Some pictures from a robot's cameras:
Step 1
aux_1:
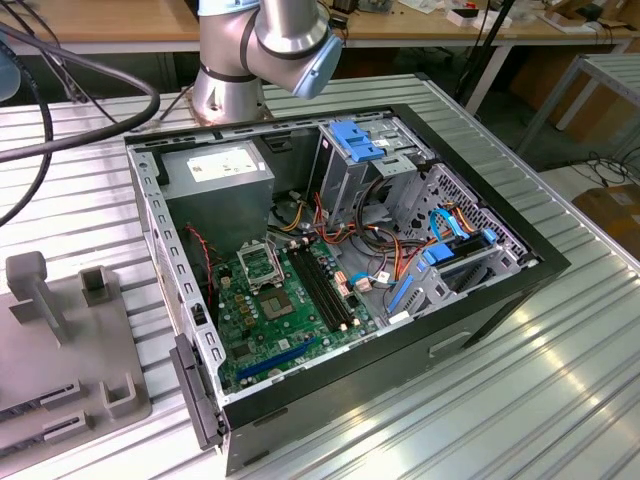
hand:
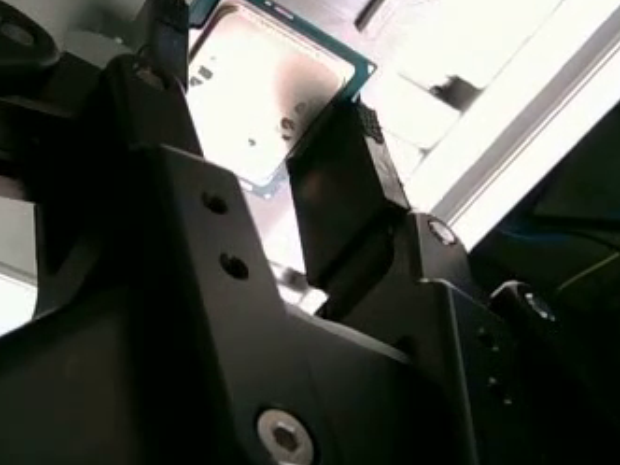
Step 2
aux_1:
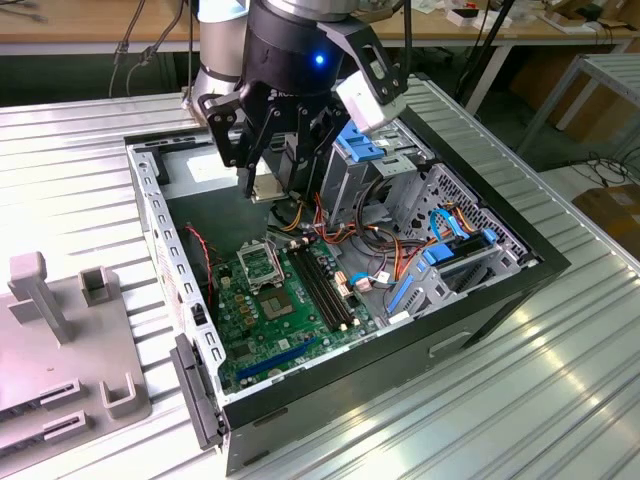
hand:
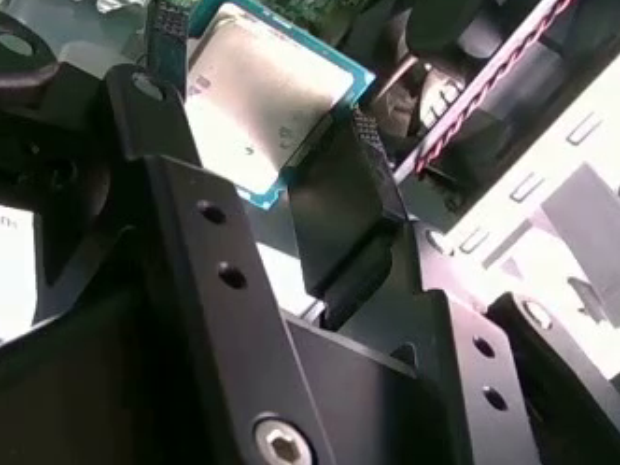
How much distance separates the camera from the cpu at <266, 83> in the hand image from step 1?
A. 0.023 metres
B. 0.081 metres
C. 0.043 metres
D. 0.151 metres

D

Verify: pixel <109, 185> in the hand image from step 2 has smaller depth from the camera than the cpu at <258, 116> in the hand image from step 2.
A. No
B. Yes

B

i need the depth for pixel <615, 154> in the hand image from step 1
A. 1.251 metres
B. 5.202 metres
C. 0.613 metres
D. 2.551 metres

A

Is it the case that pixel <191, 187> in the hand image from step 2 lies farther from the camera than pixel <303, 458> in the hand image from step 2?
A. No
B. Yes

B

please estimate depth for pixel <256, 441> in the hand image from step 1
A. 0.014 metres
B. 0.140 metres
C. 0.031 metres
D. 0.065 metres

D

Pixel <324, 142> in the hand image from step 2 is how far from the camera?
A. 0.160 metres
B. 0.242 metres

A

